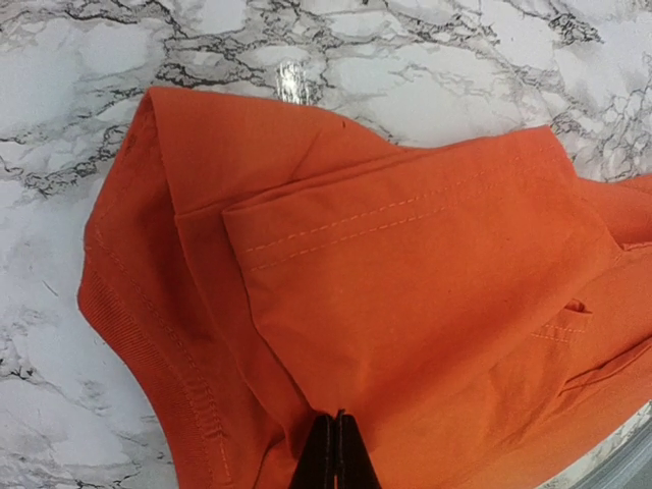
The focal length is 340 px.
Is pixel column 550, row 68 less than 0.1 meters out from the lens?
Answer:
No.
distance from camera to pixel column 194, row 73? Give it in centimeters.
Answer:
11 centimeters.
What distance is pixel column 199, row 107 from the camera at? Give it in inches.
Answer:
4 inches.
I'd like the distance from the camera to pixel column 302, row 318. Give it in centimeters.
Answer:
12 centimeters.
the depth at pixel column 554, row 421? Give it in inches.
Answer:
7 inches.
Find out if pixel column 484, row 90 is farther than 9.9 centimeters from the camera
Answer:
Yes.
